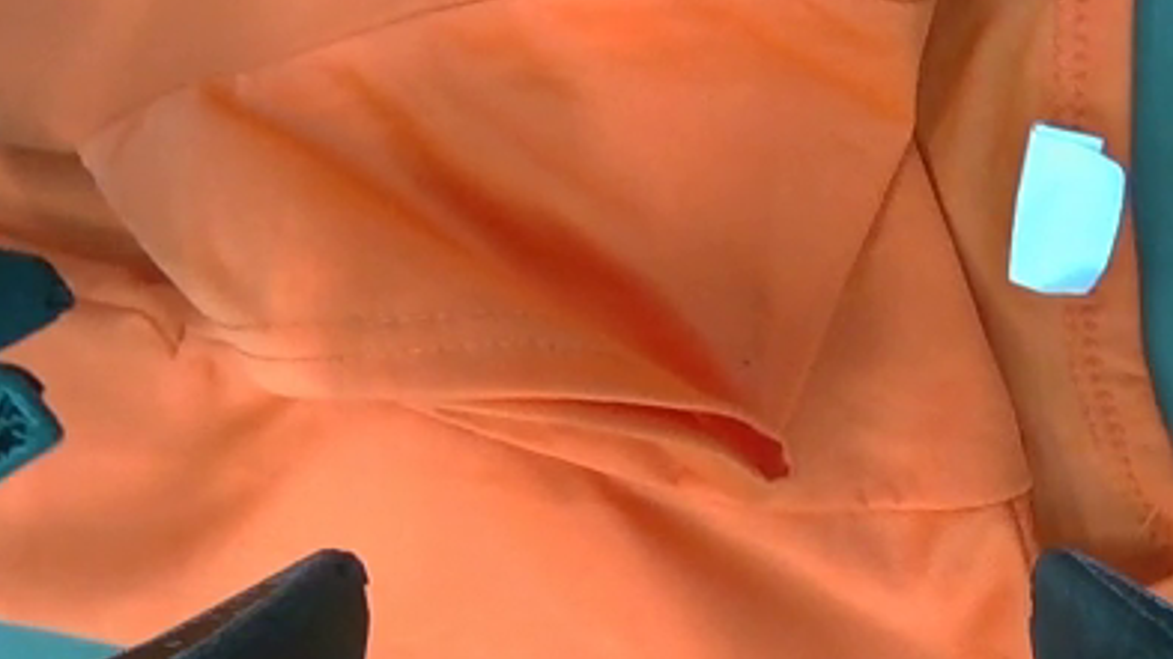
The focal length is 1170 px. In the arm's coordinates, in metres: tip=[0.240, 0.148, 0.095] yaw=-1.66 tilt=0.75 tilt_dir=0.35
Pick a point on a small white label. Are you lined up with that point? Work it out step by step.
Small white label: pixel (1067, 225)
Where the gripper would land if lowered straight down: (844, 452)
Gap right in the image: about 0.035 m
Gap up in the image: about 0.041 m
Image right, in the arm's axes = (cos(yaw), sin(yaw)) = (cos(-1.66), sin(-1.66)) = (-0.089, -0.996)
Image up, in the arm's axes = (-sin(yaw), cos(yaw)) = (0.996, -0.089)
Move = gap right * image right + gap up * image up = 0.035 * (-0.089, -0.996) + 0.041 * (0.996, -0.089) = (0.038, -0.039) m
Target = tip + move = (0.240, 0.148) + (0.038, -0.039) = (0.278, 0.109) m
Distance to move = sqrt(0.038^2 + (-0.039)^2) = 0.054 m
Lined up (within 0.02 m)? 0.054 >= 0.02, so no
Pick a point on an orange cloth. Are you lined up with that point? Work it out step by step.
Orange cloth: pixel (502, 93)
Where the gripper would land if lowered straight down: (844, 452)
Gap right in the image: about -0.068 m
Gap up in the image: about 0.063 m
Image right, in the arm's axes = (cos(yaw), sin(yaw)) = (cos(-1.66), sin(-1.66)) = (-0.089, -0.996)
Image up, in the arm's axes = (-sin(yaw), cos(yaw)) = (0.996, -0.089)
Move = gap right * image right + gap up * image up = -0.068 * (-0.089, -0.996) + 0.063 * (0.996, -0.089) = (0.069, 0.062) m
Target = tip + move = (0.240, 0.148) + (0.069, 0.062) = (0.309, 0.210) m
Distance to move = sqrt(0.069^2 + 0.062^2) = 0.093 m
Lined up (within 0.02 m)? 0.093 >= 0.02, so no
